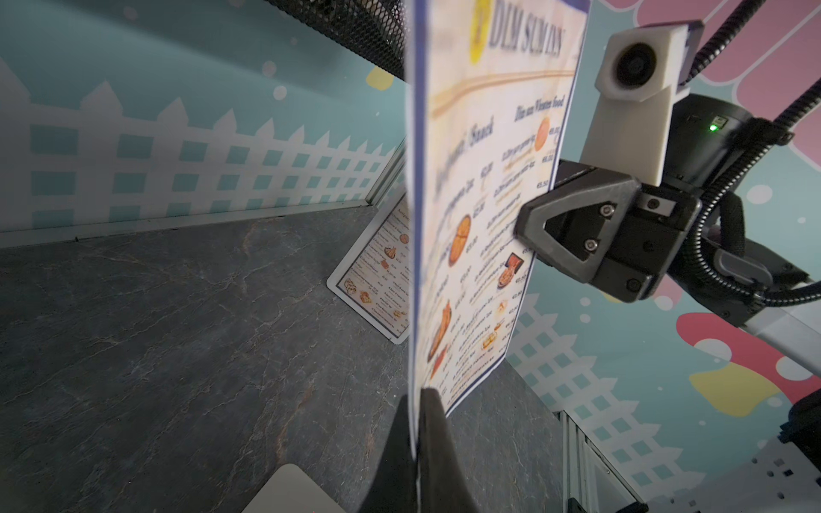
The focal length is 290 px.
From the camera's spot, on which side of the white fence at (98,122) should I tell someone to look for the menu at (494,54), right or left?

Right

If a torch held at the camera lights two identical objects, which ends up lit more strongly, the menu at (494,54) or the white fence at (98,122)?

The menu

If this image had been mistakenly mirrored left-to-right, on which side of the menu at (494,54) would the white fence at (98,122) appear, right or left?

Right

